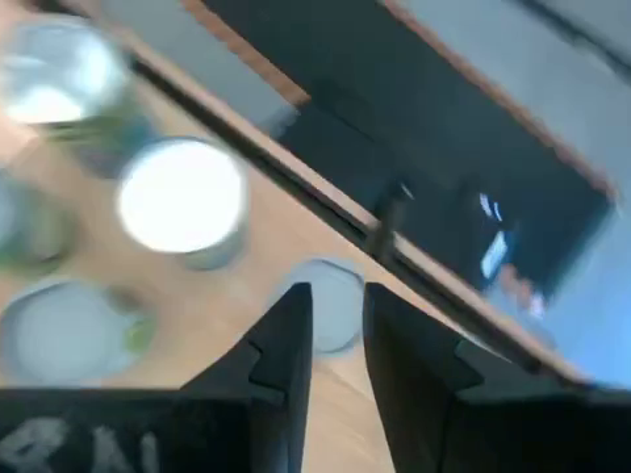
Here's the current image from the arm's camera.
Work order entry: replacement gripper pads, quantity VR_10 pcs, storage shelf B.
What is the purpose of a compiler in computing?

A compiler translates source code written in a programming language into another form, typically machine code.

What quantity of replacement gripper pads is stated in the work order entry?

VR_10 pcs

For this image, determine the depth of the point at (331,313). Measure in inches.

10.7 inches

how far away is the point at (509,176) from the camera in this shot
Measure in inches.

52.2 inches

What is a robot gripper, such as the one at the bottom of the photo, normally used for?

Grasping and holding objects.

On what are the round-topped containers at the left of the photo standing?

The containers are standing on a light brown tabletop.

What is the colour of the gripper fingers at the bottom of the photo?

The gripper fingers are black.

camera to the point at (218,188) distance pls
Measure in inches.

9.1 inches

Find the depth of the can @ (324,322). Measure in inches.

10.7 inches

